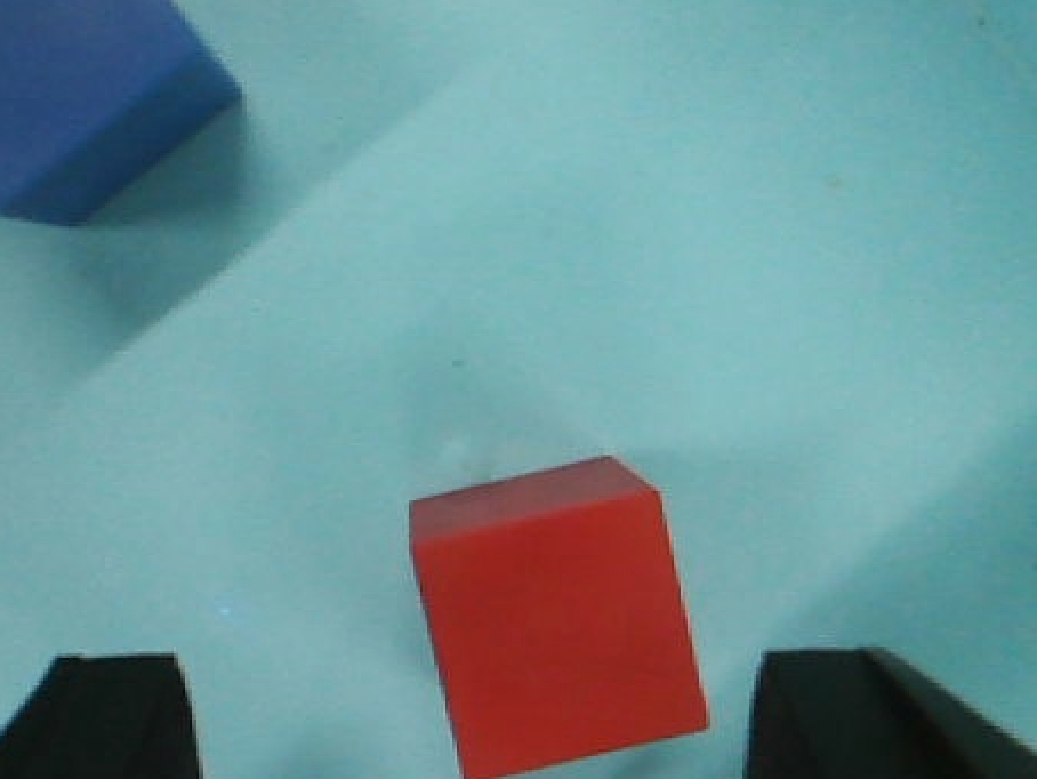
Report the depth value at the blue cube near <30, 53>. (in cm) About 14.6 centimeters from the camera.
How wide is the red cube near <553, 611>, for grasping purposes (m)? About 0.036 meters across.
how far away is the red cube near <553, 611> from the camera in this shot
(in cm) Approximately 15.9 centimeters.
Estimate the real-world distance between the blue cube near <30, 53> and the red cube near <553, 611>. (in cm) Roughly 10.2 centimeters in a straight line.
